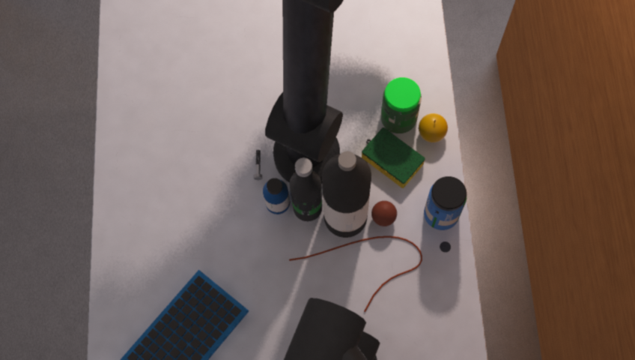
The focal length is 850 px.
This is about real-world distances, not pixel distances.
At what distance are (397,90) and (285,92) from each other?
0.982ft

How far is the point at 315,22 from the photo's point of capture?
1278 millimetres

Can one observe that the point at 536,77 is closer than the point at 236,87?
No

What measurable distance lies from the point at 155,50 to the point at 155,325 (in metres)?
0.61

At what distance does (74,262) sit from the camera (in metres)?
2.62

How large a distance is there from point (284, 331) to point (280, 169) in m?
0.33

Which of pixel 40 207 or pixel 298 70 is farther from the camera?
pixel 40 207

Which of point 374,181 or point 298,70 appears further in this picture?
point 374,181

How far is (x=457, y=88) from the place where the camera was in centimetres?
279.5

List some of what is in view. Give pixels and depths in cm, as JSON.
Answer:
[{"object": "bolt", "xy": [257, 169], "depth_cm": 175.2}, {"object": "jar", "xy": [400, 105], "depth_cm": 168.1}]

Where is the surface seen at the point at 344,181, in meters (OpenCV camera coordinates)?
(0.047, 0.002, 1.466)

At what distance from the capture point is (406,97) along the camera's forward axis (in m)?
1.69

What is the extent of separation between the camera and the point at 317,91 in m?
1.46

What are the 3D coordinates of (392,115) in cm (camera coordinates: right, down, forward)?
(15.1, -13.0, 170.9)

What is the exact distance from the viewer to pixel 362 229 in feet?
5.61

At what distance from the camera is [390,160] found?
1.73 metres

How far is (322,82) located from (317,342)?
1.414 feet

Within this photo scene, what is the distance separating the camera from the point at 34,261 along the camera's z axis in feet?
8.60
